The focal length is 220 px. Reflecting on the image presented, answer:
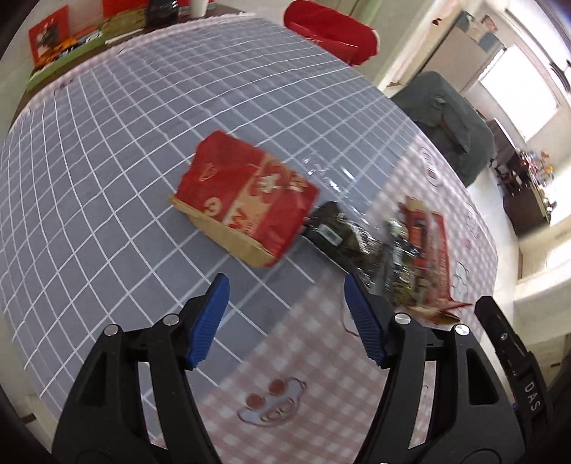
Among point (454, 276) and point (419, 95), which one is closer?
point (454, 276)

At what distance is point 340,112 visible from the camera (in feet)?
1.100

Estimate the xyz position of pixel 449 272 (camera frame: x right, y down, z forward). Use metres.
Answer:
(0.237, 0.076, 0.251)

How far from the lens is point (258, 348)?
16.9 centimetres

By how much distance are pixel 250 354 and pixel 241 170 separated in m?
0.159

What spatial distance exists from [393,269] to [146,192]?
0.276 metres

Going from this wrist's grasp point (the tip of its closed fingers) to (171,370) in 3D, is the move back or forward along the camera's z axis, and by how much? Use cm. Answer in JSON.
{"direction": "back", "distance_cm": 8.3}

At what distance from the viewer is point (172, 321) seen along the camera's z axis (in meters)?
0.070

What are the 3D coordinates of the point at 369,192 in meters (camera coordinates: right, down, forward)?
(0.110, -0.038, 0.277)

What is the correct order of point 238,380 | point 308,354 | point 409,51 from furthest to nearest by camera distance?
point 409,51
point 308,354
point 238,380

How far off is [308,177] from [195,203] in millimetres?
137

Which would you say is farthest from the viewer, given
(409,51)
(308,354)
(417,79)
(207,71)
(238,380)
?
(409,51)

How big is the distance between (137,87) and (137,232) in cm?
26.1

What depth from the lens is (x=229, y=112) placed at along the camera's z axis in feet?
0.879

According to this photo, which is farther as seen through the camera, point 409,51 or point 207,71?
point 409,51

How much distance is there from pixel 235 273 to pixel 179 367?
140 millimetres

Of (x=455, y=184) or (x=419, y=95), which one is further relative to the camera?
(x=419, y=95)

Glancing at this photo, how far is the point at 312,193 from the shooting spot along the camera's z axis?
18.2cm

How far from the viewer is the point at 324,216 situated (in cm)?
20.8

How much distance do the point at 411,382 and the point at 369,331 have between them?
0.036 m

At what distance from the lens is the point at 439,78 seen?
622 millimetres

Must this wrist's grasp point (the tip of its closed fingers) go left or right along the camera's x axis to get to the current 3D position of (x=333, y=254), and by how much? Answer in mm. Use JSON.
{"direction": "right", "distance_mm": 42}

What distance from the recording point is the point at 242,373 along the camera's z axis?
155mm

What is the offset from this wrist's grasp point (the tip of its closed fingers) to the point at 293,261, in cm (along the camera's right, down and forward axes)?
(0.7, 0.5, 7.9)

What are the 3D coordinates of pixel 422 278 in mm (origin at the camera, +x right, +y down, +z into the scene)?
(170, 73, 233)

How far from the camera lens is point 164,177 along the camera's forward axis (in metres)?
0.207

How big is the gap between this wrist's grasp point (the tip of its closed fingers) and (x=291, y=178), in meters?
0.084
